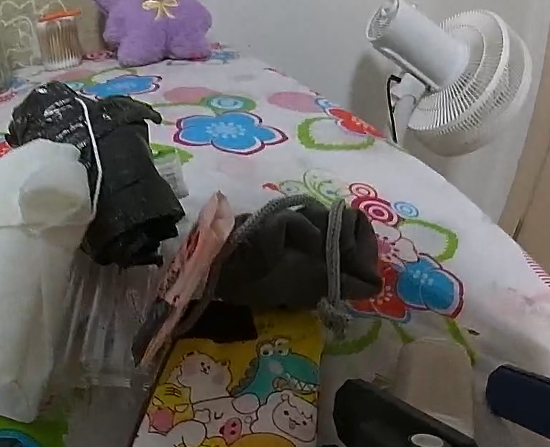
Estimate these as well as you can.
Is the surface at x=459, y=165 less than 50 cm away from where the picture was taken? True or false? false
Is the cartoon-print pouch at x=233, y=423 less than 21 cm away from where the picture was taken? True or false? true
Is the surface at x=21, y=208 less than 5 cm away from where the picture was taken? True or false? false
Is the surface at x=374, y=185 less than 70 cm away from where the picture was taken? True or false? true
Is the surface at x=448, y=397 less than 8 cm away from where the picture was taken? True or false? false
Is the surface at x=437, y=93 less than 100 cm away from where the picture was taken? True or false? true
